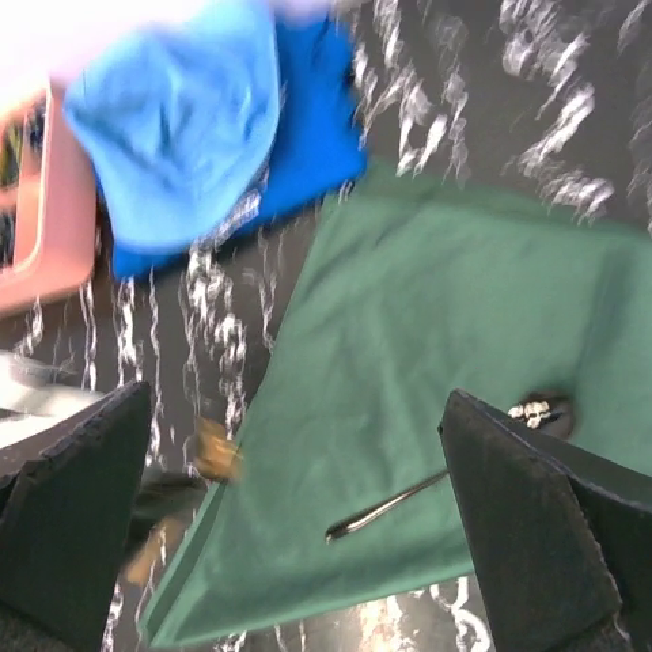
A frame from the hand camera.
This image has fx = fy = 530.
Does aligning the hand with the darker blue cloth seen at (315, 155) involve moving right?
yes

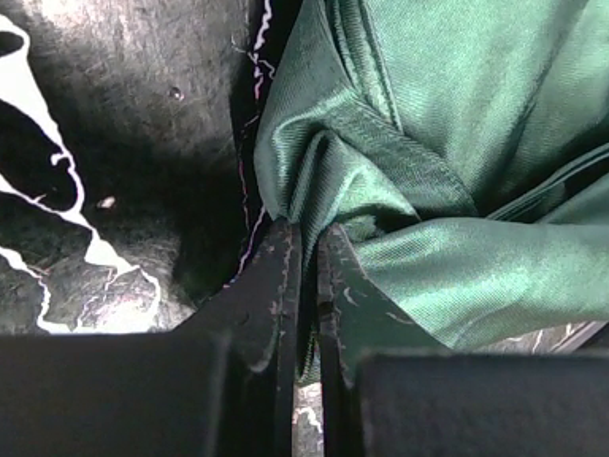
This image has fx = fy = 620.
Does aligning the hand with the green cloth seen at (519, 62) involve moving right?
yes

